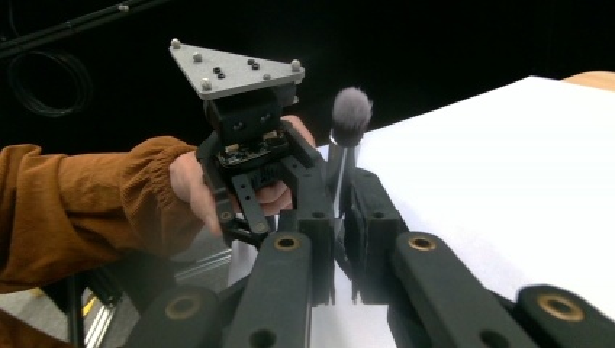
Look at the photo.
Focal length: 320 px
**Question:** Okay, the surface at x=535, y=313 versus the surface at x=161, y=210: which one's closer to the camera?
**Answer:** surface at x=535, y=313

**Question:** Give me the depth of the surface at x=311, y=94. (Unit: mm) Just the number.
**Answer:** 867

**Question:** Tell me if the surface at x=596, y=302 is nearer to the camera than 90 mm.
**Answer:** no

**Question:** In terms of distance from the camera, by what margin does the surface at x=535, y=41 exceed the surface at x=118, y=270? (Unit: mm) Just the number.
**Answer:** 434

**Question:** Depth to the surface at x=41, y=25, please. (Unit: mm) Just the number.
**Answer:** 868

